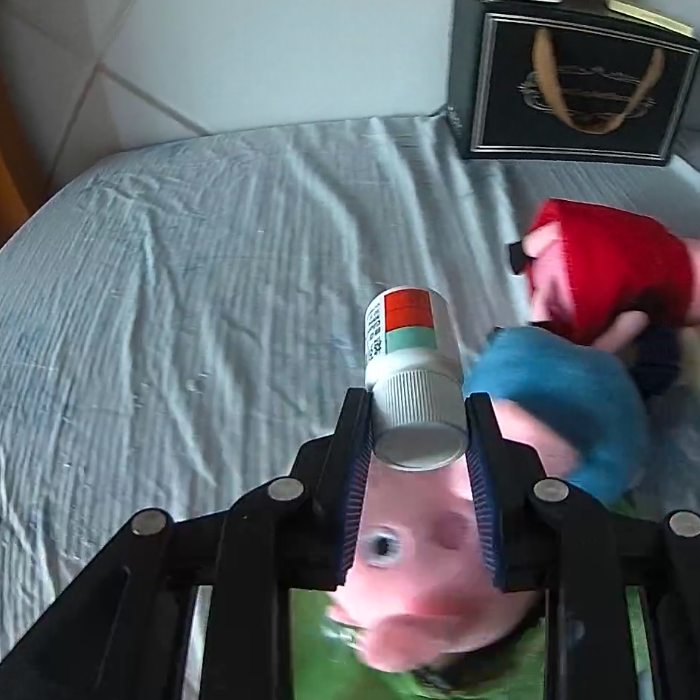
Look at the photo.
In the camera's frame, what displacement brings the white pill bottle near (413,357) to where the dark gift box near (544,80) is? Give left/right, up/down and forward/back. Measure in mm. A rough figure will do.
127 mm right / 217 mm up / 284 mm forward
Is the width of the white pill bottle shorter than 59 mm?
yep
